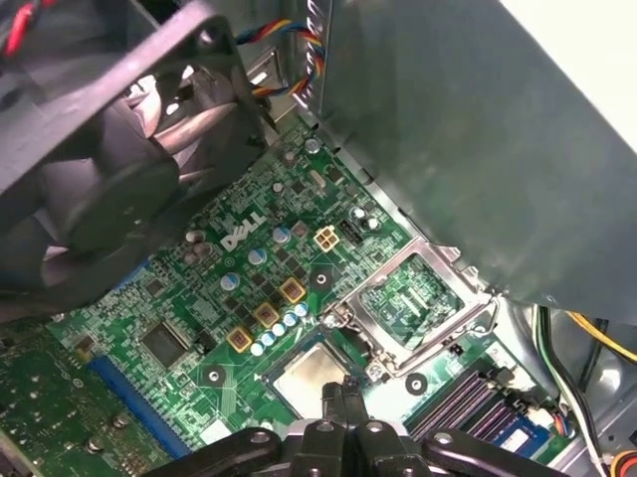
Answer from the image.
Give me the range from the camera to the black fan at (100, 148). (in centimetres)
9.3 cm
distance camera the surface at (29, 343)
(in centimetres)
16.7 cm
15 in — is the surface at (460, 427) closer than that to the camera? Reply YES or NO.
YES
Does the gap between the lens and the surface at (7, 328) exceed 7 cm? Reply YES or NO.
YES
